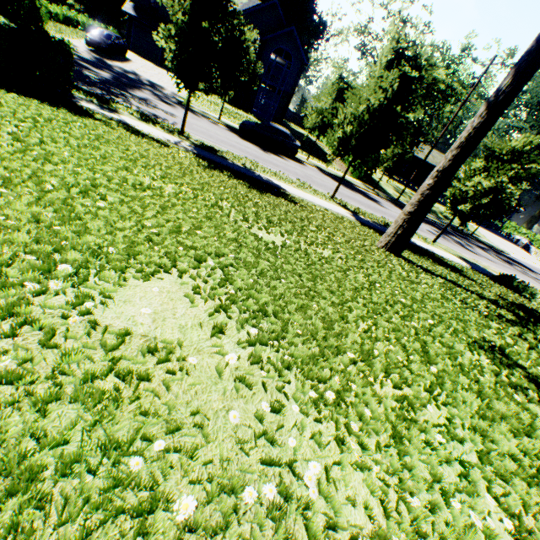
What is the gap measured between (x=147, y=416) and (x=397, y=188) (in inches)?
1499

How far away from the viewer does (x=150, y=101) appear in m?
16.6

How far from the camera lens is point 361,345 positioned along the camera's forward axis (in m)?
3.06

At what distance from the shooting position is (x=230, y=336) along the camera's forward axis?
2.40 m

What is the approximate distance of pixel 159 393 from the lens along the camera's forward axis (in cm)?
165

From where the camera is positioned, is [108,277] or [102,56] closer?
[108,277]

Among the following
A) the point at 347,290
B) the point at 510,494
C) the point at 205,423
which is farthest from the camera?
the point at 347,290

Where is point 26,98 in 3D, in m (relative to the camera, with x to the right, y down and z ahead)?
(-6.69, -4.72, 7.42)

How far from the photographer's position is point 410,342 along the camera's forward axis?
12.1 ft

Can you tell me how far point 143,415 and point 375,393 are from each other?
6.36ft

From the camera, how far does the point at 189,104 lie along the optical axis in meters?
11.8

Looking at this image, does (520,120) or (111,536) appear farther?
(520,120)

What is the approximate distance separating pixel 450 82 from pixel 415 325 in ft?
93.6

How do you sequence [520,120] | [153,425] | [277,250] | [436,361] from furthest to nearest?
[520,120] → [277,250] → [436,361] → [153,425]

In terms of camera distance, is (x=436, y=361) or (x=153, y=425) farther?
(x=436, y=361)

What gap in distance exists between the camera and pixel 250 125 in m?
20.2

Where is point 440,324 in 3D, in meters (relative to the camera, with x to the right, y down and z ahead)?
(2.87, 0.92, 4.56)

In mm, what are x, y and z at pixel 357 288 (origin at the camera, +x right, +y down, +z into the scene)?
(1448, 301, 4477)

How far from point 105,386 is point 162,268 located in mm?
1452

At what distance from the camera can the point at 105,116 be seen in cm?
998

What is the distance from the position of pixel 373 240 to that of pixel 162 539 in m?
10.4

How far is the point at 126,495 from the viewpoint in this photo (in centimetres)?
125

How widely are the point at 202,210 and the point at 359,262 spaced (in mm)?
3684
